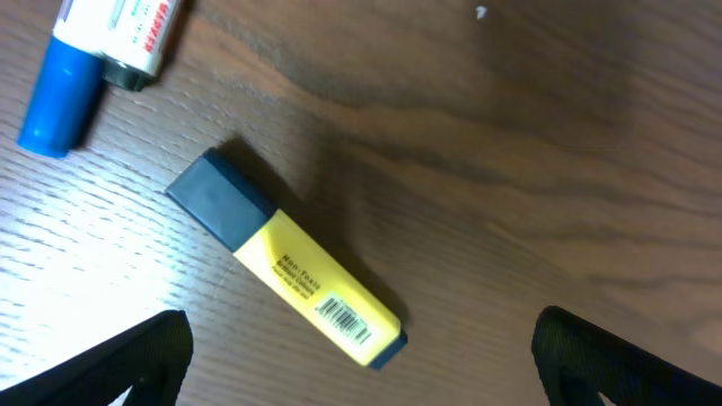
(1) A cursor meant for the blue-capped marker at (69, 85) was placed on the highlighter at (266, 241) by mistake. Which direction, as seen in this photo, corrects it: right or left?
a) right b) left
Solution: b)
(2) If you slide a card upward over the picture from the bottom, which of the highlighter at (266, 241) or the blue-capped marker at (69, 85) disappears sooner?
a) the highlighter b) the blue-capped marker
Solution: a)
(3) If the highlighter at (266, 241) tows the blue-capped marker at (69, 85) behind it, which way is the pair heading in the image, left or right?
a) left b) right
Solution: b)
